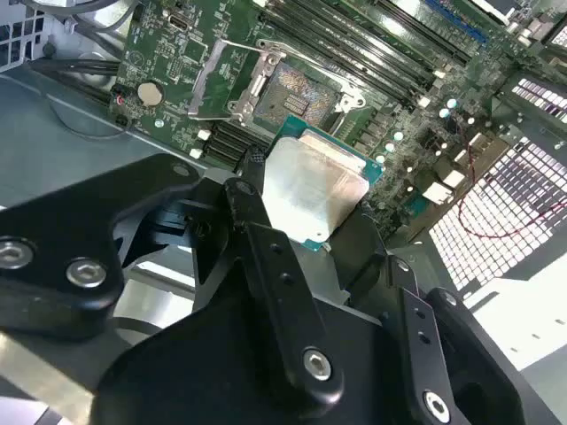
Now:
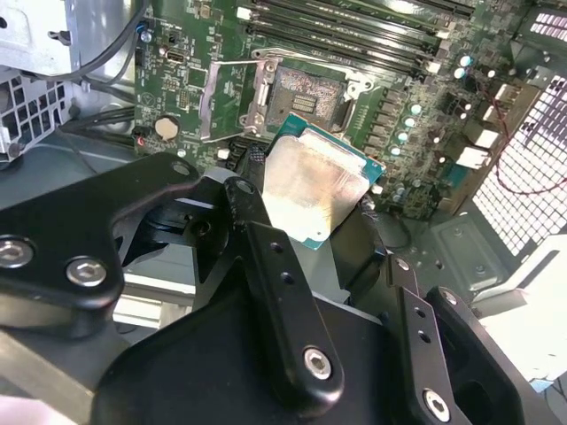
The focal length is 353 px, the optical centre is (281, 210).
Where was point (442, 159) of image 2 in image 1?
[410, 188]
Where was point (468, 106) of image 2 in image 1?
[444, 145]
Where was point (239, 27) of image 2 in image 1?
[252, 12]
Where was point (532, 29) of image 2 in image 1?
[514, 90]
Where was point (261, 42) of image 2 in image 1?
[269, 33]
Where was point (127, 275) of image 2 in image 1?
hidden
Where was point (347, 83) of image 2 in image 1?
[342, 95]
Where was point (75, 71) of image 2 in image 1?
[69, 7]
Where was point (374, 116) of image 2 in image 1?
[358, 133]
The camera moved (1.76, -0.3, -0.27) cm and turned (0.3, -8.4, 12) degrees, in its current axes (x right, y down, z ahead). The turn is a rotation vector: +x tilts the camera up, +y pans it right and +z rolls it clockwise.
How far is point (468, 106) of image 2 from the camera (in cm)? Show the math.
Same point in image 1: (444, 145)
Lens distortion: small
With the camera's turn undone = (444, 145) rotated by (-0.3, 8.4, -12) degrees = (492, 101)
Shift in x = 492 - 468 = 24 px
Pixels from centre = 492 - 281 = 211 px
Depth = (focal length × move right - pixels from centre × move ahead) / shift = (353 × 1.76 - 211 × (-0.27)) / 24 = (621.28 - (-56.97)) / 24 = 678.25 / 24 = 28.3 cm
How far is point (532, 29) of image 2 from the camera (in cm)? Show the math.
Same point in image 1: (514, 90)
Lens distortion: small
With the camera's turn undone = (514, 90) rotated by (-0.3, 8.4, -12) degrees = (561, 22)
Shift in x = 561 - 532 = 29 px
Pixels from centre = 561 - 281 = 280 px
Depth = (focal length × move right - pixels from centre × move ahead) / shift = (353 × 1.76 - 280 × (-0.27)) / 29 = (621.28 - (-75.6)) / 29 = 696.88 / 29 = 24.0 cm
